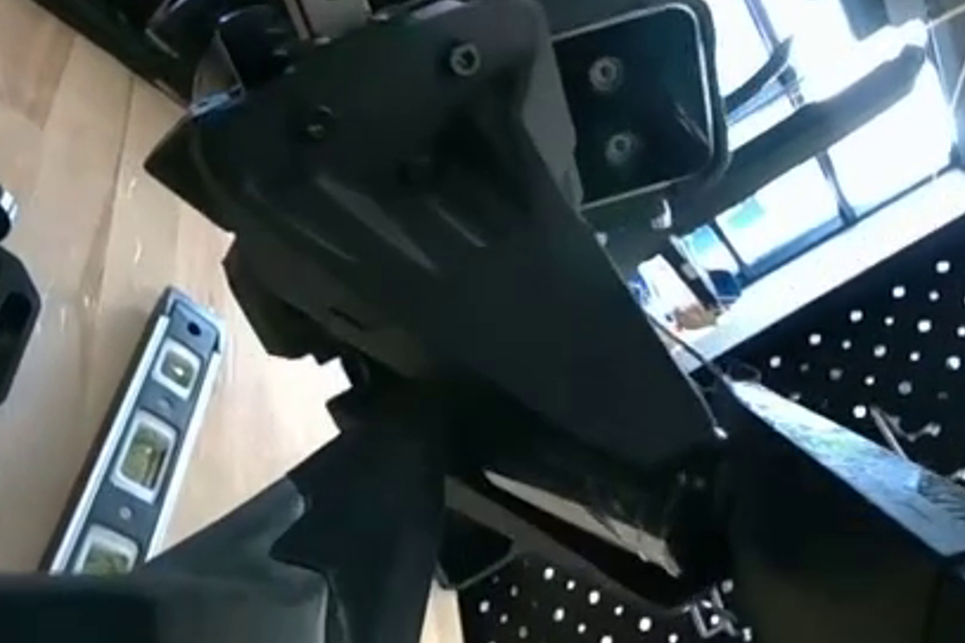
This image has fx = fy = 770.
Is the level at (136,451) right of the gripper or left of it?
Left.
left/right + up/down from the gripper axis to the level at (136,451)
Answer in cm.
Left: 18.1 centimetres; down: 14.1 centimetres.
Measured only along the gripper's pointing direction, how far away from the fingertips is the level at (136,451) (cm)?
~20.1 centimetres.
